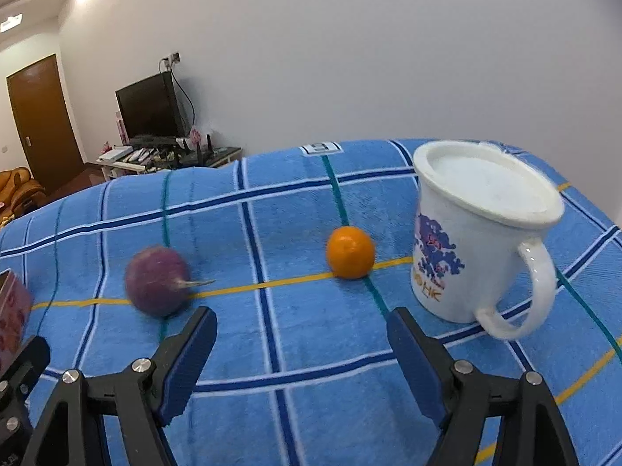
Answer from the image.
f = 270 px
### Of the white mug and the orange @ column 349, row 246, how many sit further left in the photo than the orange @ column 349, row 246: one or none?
None

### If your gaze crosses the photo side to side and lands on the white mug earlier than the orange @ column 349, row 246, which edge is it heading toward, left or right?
Left

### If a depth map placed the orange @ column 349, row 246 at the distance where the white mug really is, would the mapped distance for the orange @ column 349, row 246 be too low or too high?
Too low

